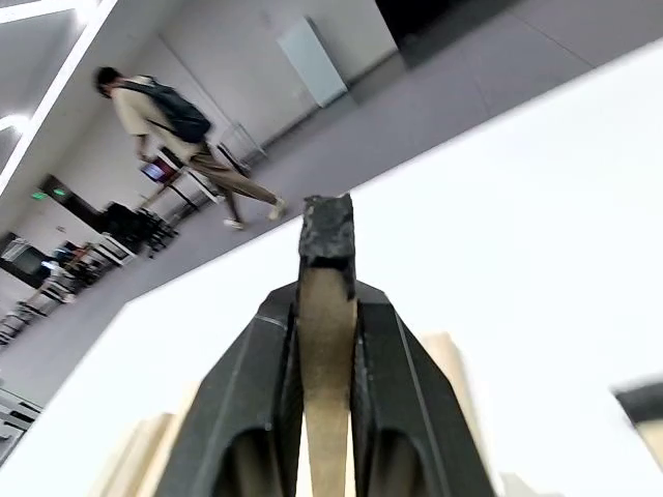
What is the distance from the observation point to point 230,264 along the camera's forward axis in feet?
1.848

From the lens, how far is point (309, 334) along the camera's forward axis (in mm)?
70

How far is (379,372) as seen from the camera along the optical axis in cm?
6.0

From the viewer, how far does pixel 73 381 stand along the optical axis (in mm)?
658

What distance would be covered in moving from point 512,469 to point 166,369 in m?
0.421

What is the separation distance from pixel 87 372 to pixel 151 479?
0.525 m

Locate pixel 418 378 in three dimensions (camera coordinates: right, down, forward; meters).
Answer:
(0.017, 0.021, 0.060)

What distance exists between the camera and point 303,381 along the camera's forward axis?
75mm

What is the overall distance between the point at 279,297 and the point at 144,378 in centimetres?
47.1

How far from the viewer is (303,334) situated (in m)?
0.070

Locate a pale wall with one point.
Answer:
(207, 52)

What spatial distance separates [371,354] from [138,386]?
1.610 feet

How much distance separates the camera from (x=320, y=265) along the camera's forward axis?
64 mm

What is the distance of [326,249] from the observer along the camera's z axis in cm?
6.4

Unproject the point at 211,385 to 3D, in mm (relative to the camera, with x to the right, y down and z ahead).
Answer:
(-22, 22, 59)

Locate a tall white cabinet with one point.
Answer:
(311, 62)
